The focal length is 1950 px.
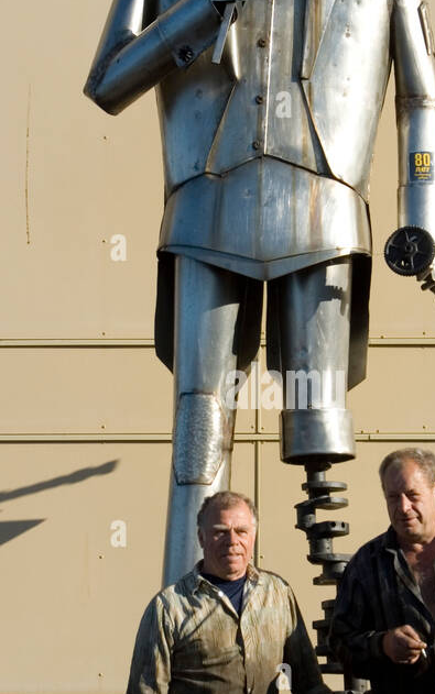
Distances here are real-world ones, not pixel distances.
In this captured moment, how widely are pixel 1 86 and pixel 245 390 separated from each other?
70.1 inches

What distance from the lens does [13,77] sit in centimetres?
741

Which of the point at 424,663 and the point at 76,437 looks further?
the point at 76,437

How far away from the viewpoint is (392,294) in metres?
7.22

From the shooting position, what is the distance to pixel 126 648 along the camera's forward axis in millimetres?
7037

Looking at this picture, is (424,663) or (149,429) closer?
(424,663)

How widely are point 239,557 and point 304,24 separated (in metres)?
1.86

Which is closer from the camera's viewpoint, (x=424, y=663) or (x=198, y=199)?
(x=424, y=663)

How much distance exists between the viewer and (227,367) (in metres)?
6.25

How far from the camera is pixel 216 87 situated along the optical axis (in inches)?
251

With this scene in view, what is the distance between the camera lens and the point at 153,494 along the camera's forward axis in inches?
281

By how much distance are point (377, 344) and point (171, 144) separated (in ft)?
3.99

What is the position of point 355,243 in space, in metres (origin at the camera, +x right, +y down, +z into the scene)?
(0.44, -0.33, 6.26)

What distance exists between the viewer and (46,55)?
7422 millimetres

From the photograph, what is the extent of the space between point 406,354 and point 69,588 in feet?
4.93

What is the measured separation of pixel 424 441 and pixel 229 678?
1856 millimetres

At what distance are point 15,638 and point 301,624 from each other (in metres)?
1.72

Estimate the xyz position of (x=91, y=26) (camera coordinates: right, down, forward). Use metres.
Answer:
(-0.47, -1.20, 7.41)

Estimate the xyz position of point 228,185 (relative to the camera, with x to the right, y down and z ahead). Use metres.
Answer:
(0.04, -0.52, 6.26)

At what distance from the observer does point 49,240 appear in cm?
730

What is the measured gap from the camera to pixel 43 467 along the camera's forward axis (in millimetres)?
7173
